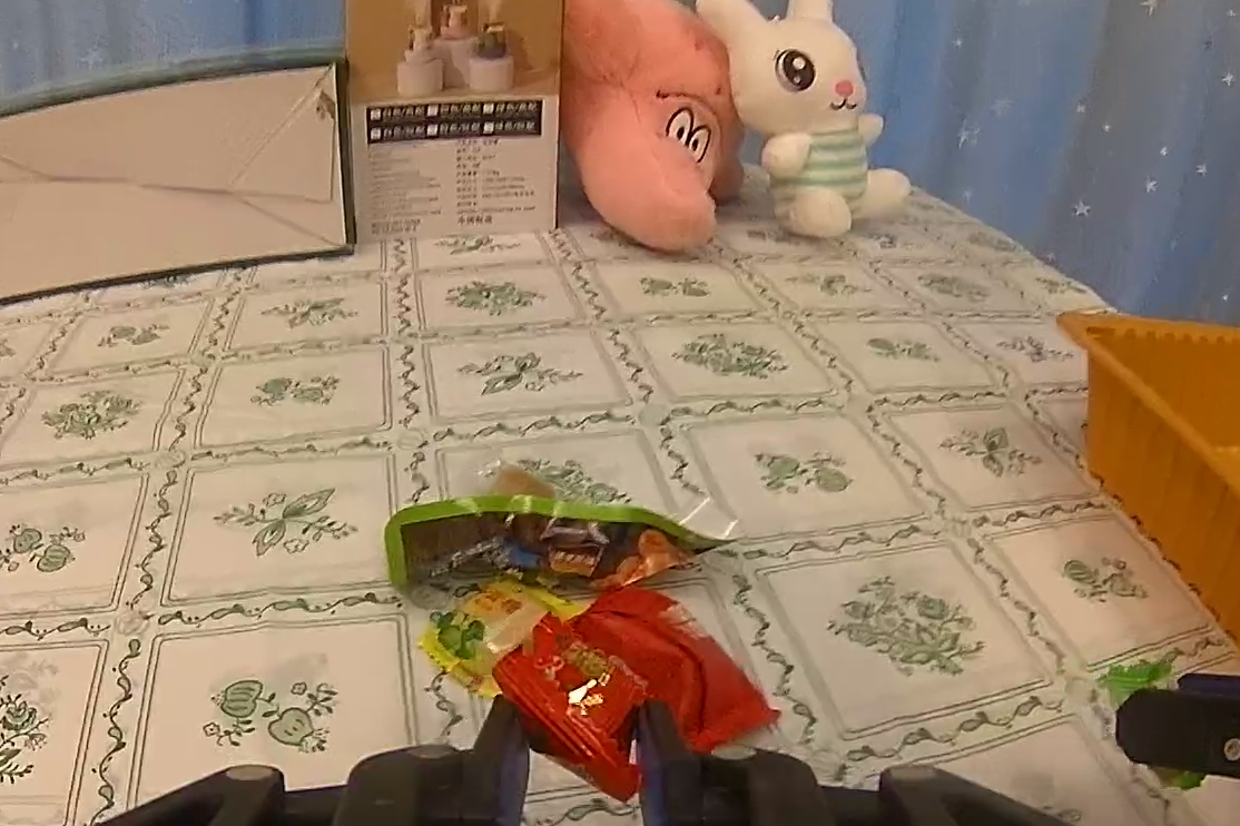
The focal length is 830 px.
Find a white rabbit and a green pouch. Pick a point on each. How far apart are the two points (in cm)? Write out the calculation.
White rabbit: at (815, 109), depth ≈ 49.2 cm
Green pouch: at (541, 542), depth ≈ 25.4 cm
Gap in the image plane ≈ 32.3 cm
Depth gap = 49.2 − 25.4 = 23.8 cm
Straight-line distance = √(gap in the image plane² + depth gap²) = √(32.3² + 23.8²) = 40.1 cm
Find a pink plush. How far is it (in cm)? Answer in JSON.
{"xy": [640, 131], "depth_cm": 49.6}
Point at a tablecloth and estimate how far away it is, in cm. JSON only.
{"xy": [87, 389], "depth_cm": 35.0}
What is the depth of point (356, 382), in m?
0.36
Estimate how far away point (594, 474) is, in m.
0.32
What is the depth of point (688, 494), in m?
0.31
